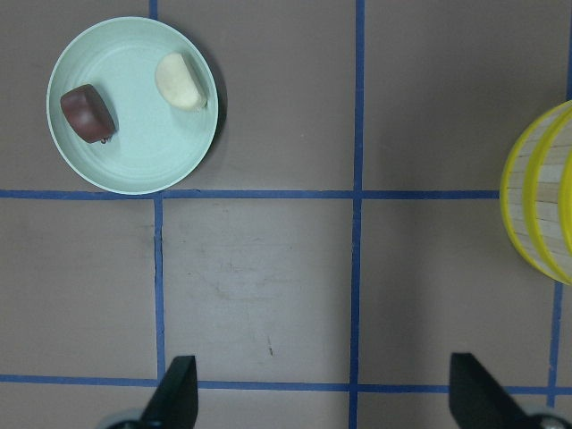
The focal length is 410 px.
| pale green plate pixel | [144, 151] |
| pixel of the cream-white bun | [181, 80] |
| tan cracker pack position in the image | Not in frame |
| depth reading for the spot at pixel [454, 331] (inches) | 19.6 |
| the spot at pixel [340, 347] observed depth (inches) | 19.9 |
